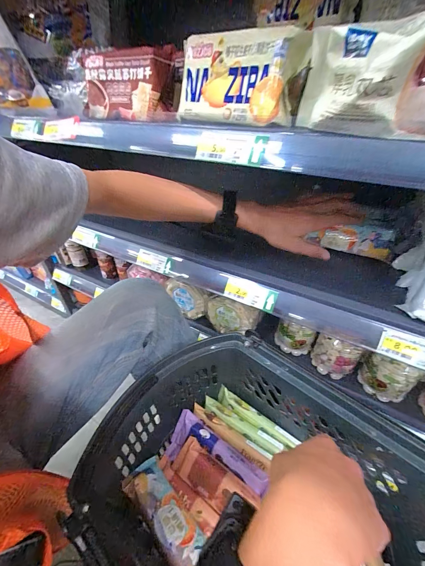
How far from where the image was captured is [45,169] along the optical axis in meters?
0.285

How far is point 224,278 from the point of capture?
48.1cm

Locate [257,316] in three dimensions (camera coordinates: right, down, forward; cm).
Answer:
(9.4, 7.4, 53.0)

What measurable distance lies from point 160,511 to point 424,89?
611 millimetres

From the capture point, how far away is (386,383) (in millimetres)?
447

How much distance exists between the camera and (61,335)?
1.314 feet

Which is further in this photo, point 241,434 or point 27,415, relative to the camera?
point 241,434

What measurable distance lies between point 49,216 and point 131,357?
248 mm

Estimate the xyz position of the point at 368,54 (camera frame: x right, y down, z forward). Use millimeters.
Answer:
(142, -208, 243)

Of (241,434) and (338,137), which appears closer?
(338,137)

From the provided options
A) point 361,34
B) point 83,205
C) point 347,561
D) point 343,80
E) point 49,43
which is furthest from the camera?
point 49,43

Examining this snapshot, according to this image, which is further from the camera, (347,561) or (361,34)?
(361,34)

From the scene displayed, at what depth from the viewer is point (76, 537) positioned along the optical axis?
261mm

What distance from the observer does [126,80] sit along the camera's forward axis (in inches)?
15.82

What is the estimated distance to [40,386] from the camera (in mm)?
374

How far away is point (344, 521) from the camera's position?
0.141 m

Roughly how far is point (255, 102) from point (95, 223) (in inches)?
18.95

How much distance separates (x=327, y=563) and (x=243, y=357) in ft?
1.213

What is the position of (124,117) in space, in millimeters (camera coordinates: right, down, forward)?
(-148, -273, 429)

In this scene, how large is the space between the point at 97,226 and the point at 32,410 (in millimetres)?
434

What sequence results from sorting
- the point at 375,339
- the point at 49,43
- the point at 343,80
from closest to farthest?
1. the point at 343,80
2. the point at 375,339
3. the point at 49,43

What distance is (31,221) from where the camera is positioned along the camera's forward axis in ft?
0.920

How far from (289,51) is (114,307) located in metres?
0.406
